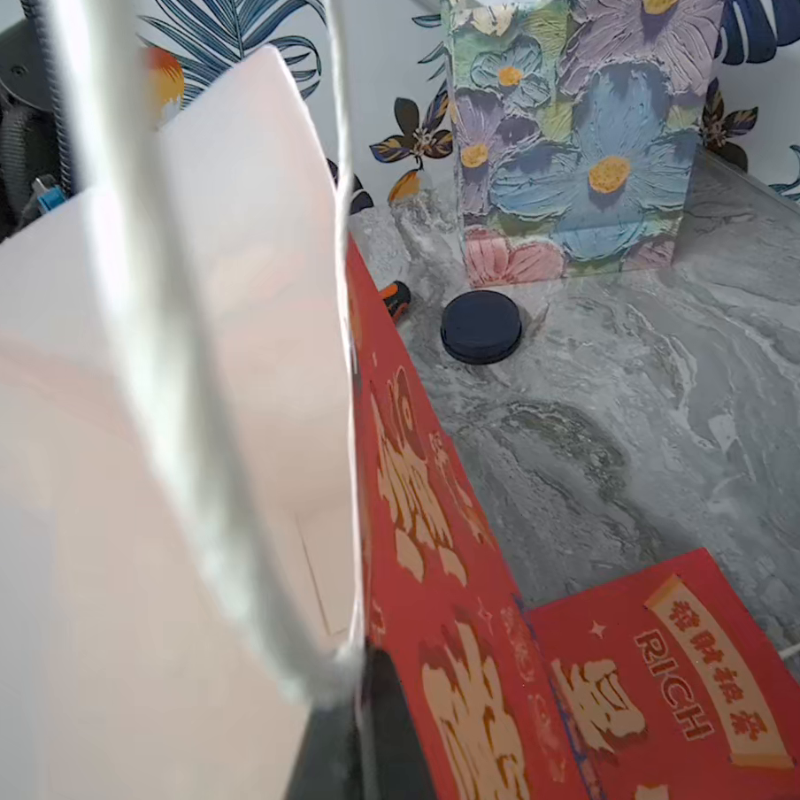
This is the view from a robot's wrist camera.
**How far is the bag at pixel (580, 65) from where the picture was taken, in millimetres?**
499

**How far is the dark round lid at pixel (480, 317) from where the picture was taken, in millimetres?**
603

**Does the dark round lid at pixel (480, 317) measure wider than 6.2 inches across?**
No

